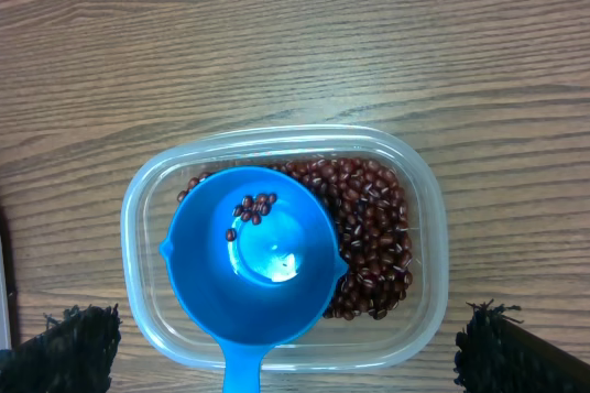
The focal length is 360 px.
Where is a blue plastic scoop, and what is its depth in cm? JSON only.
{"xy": [252, 282], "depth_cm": 22.0}
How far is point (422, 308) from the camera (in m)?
0.167
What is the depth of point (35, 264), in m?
0.274
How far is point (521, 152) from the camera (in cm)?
22.0
